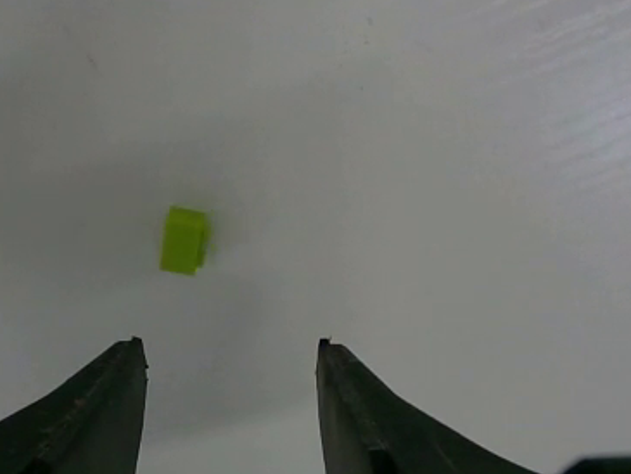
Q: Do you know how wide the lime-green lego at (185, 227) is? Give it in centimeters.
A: I'd put it at 1.1 centimeters.
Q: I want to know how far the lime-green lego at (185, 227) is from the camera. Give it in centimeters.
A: Its depth is about 17.7 centimeters.
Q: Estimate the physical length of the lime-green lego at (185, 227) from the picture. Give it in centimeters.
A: It comes to about 1.7 centimeters.
